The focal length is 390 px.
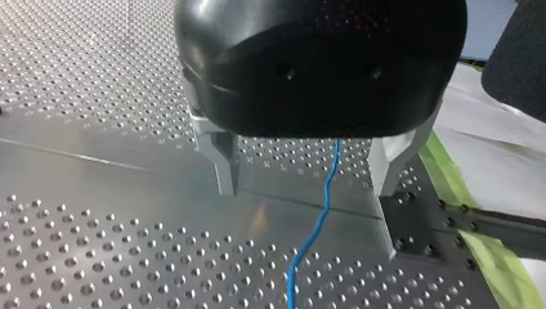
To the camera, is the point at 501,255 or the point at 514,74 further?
the point at 514,74

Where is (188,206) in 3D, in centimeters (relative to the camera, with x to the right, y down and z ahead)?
(-8.3, 3.7, 36.3)

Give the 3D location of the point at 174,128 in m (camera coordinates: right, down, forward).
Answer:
(-0.121, -0.046, 0.462)

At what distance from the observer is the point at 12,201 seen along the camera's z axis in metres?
0.320

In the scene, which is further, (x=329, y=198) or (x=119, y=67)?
(x=119, y=67)

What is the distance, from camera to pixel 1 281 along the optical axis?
26.5 centimetres

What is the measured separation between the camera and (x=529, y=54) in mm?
859

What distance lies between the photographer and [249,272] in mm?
320

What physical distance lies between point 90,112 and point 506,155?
0.608 metres

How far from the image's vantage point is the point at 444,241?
1.353ft

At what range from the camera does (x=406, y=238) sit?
0.394m

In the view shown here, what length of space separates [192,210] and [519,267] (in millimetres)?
331

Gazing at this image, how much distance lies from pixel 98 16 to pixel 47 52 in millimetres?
182

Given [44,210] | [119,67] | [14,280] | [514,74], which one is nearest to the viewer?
[14,280]

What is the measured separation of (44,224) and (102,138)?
0.128 metres

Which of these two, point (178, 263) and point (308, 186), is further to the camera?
point (308, 186)

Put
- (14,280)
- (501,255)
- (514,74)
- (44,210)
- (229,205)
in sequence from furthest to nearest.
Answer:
1. (514,74)
2. (501,255)
3. (229,205)
4. (44,210)
5. (14,280)

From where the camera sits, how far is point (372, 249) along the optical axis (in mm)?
377

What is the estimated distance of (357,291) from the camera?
33.0cm

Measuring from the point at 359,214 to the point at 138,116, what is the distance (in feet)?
0.912

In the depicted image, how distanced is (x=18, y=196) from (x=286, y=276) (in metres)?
0.233

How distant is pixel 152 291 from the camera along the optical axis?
11.23 inches

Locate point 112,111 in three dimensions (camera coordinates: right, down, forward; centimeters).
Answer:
(-19.2, -6.5, 45.7)
